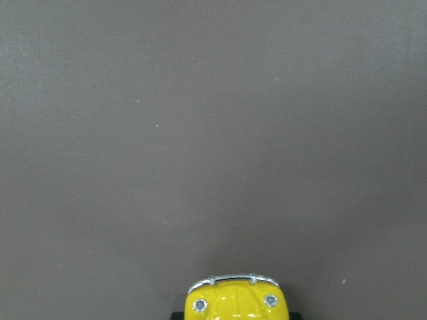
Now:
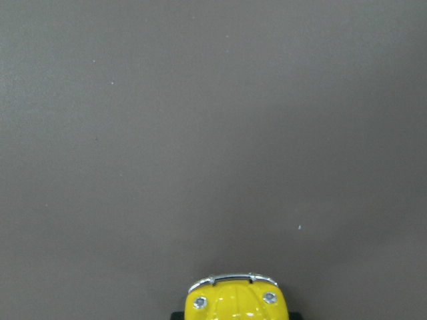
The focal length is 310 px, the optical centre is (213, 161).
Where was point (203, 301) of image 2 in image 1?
moved
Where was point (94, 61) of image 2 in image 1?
[137, 100]
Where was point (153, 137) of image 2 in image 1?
[197, 182]
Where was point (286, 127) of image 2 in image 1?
[333, 176]
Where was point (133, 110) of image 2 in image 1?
[177, 154]
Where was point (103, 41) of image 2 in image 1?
[147, 78]
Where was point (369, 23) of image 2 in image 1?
[423, 69]
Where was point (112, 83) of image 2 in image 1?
[156, 124]
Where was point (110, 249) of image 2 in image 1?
[152, 296]
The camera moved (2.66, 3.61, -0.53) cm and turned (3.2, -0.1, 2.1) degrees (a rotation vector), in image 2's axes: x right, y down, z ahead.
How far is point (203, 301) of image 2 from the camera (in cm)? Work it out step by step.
In image 1: it moved, so can't triangulate
Estimated depth ≈ 13.8 cm
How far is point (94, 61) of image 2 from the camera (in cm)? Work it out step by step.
In image 1: (137, 100)
Lens distortion: small
Without the rotation = (137, 100) rotated by (-3.2, 0.1, -2.1) degrees = (136, 121)
Shift in y = 121 - 61 = 60 px
Pixels from centre = 121 - 161 = -40 px
Depth = (focal length × move down - pixels from centre × move ahead) / shift = (310 × 3.61 - (-40) × (-0.53)) / 60 = (1119.1 - 21.2) / 60 = 1097.9 / 60 = 18.3 cm
